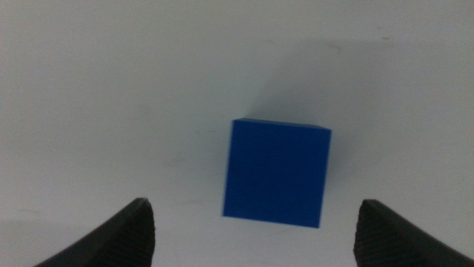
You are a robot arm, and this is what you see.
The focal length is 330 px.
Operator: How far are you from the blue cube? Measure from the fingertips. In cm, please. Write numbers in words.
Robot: Five centimetres
